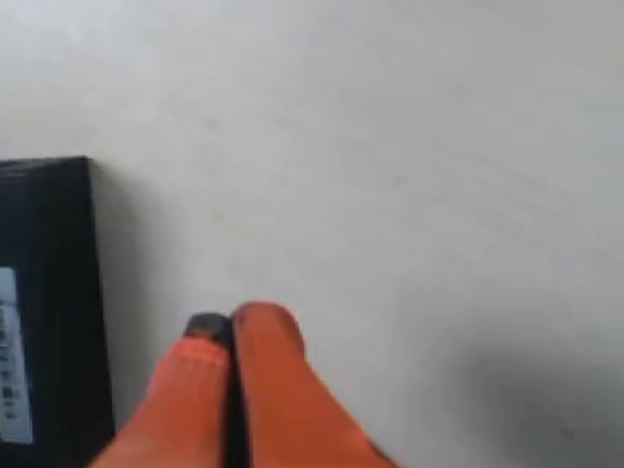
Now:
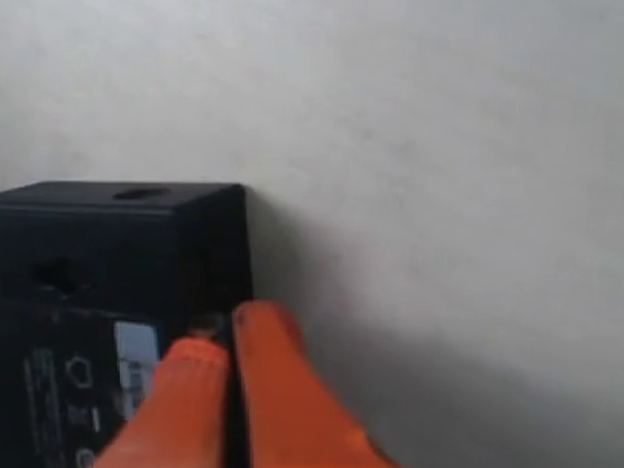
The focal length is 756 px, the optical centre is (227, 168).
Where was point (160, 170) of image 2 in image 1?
[18, 149]
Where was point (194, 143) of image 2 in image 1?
[47, 125]
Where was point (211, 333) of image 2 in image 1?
on the gripper
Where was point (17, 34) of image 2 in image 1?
out of view
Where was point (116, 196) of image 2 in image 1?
out of view
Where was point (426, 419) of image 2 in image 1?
hidden
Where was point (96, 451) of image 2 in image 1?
out of view
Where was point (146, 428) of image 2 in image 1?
on the gripper
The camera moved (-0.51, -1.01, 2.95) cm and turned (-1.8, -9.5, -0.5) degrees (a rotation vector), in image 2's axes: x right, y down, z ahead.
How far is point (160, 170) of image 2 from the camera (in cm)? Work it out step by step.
Match in image 1: (18, 149)
Lens distortion: small
Corrected for the turn = (18, 149) rotated by (1.8, 9.5, 0.5) degrees = (148, 125)
Disparity in y = 125 - 170 = -45 px
Pixels from centre = 125 - 168 = -43 px
Depth = (focal length × move down - pixels from centre × move ahead) / disparity = (756 × (-1.01) - (-43) × 2.95) / (-45) = (-763.56 - (-126.85)) / (-45) = -636.71 / (-45) = 14.1 cm
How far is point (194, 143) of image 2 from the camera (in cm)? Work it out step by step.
Match in image 1: (47, 125)
Lens distortion: small
Corrected for the turn = (47, 125) rotated by (1.8, 9.5, 0.5) degrees = (176, 101)
Disparity in y = 101 - 143 = -42 px
Pixels from centre = 101 - 168 = -67 px
Depth = (focal length × move down - pixels from centre × move ahead) / disparity = (756 × (-1.01) - (-67) × 2.95) / (-42) = (-763.56 - (-197.65)) / (-42) = -565.91 / (-42) = 13.5 cm
